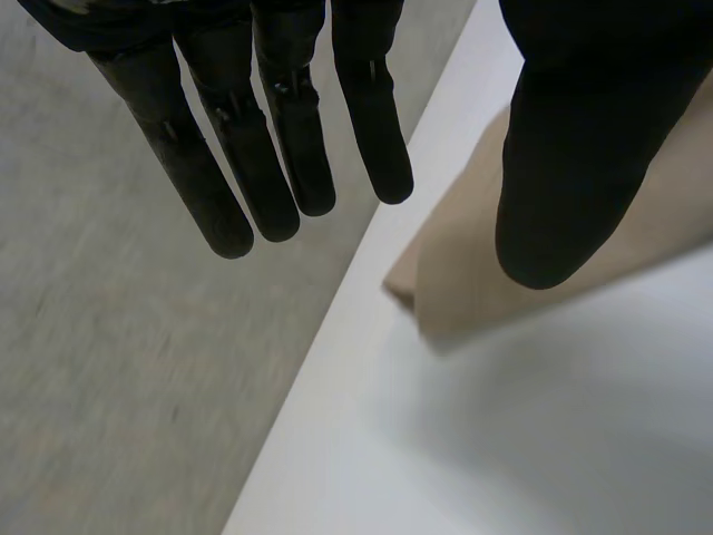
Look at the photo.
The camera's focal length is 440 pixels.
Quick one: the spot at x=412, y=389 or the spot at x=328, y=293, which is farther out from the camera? The spot at x=328, y=293
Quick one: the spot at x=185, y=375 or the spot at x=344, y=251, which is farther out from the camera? The spot at x=344, y=251
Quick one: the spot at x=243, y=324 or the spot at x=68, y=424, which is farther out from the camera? The spot at x=243, y=324
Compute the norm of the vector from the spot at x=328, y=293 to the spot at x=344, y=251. About 6.0 cm
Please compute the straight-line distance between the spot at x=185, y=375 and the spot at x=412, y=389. About 28.1 cm
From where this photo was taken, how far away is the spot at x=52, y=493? About 39.6 cm
